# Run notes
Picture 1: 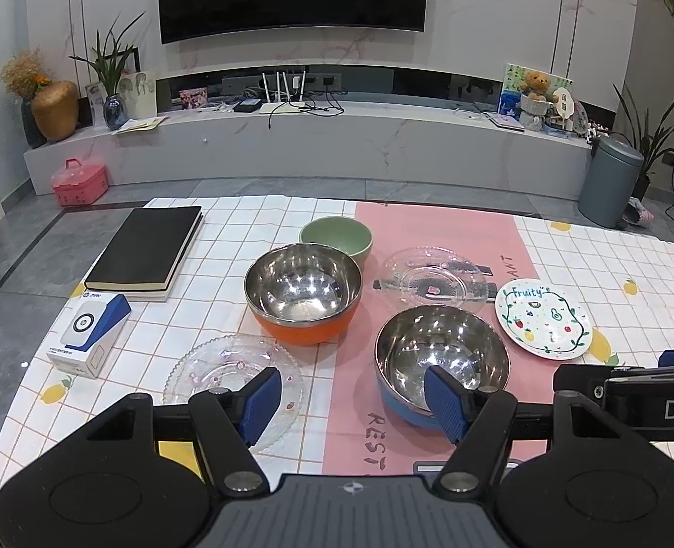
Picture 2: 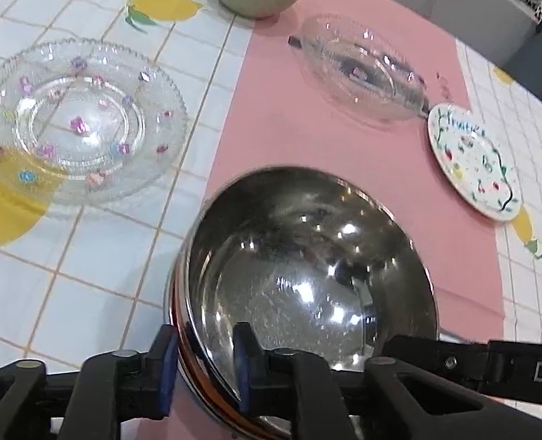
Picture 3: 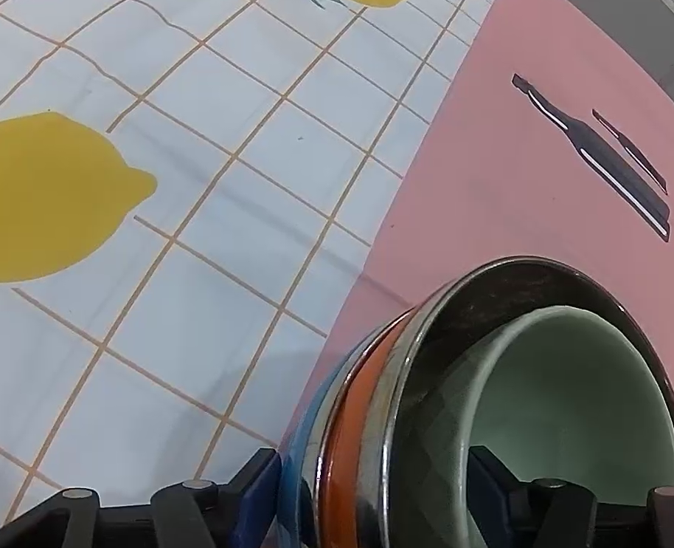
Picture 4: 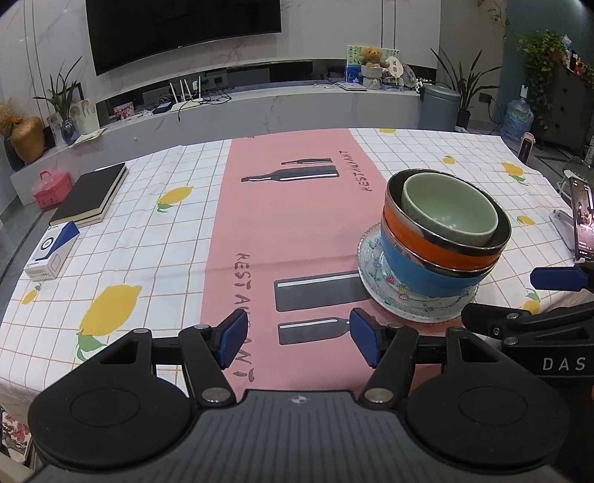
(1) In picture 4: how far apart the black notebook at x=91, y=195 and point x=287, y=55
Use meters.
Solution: around 1.5 meters
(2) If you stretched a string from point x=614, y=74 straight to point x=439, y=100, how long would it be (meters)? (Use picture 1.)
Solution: around 1.0 meters
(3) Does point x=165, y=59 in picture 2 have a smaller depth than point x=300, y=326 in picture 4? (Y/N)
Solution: N
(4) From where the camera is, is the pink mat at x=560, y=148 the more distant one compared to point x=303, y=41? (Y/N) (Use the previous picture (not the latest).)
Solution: Y
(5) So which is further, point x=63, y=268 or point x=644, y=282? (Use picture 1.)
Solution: point x=63, y=268
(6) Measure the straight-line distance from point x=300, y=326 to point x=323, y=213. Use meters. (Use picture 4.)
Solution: around 0.2 meters
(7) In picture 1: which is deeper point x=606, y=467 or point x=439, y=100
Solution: point x=439, y=100
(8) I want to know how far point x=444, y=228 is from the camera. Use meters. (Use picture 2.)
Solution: around 0.4 meters
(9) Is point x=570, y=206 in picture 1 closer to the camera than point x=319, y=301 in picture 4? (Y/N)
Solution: N
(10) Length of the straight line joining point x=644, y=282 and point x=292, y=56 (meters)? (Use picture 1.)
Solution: around 1.6 meters
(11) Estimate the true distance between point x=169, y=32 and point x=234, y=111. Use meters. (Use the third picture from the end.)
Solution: around 0.1 meters
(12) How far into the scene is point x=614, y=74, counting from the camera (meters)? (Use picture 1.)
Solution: around 1.3 meters
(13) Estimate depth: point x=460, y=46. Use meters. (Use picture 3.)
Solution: around 0.3 meters
